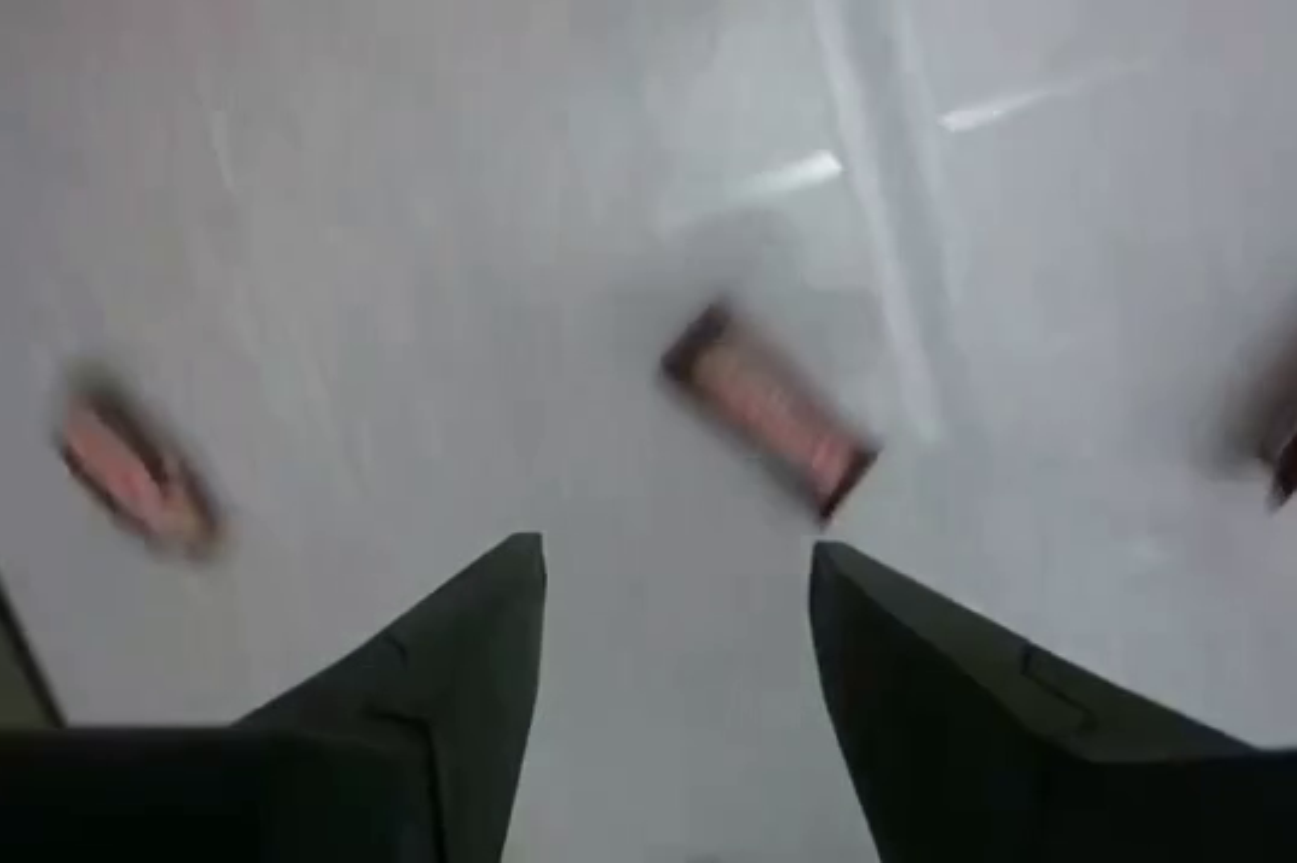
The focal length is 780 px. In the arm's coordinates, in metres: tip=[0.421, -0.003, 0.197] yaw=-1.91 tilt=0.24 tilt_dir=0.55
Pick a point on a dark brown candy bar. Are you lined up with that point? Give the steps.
Dark brown candy bar: at (743, 384)
Spot straight below the gripper: (735, 384)
Offset right in the picture ≈ 0.003 m
Offset up in the picture ≈ 0.000 m
Picture right, in the arm's axes = (cos(yaw), sin(yaw)) = (cos(-1.91), sin(-1.91)) = (-0.333, -0.943)
Picture up, in the arm's axes = (-sin(yaw), cos(yaw)) = (0.943, -0.333)
Move = offset right · picture right + offset up · picture up = 0.003 · (-0.333, -0.943) + 0.000 · (0.943, -0.333) = (-0.001, -0.003) m
Target = tip + move = (0.421, -0.003) + (-0.001, -0.003) = (0.420, -0.006) m
Distance to move = √((-0.001)² + (-0.003)²) = 0.003 m
Lined up (within 0.02 m)? 0.003 < 0.02, so yes
